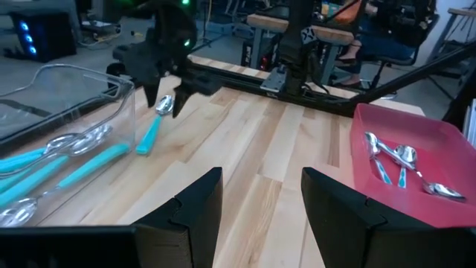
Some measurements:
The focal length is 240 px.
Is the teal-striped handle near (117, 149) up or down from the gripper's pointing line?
It's down in the gripper's frame.
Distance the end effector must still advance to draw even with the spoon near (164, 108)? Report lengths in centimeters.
39.8 centimeters ahead.
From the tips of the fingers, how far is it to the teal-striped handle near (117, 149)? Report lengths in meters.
0.335 meters.
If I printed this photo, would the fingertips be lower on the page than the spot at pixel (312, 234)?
No.
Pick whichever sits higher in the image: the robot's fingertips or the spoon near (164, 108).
In the image, the spoon near (164, 108) appears higher than the robot's fingertips.
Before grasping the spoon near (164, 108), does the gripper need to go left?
Yes.
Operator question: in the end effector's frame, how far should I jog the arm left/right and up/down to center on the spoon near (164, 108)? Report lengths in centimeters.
The gripper should go 17.1 centimeters to the left and 6.2 centimeters down.
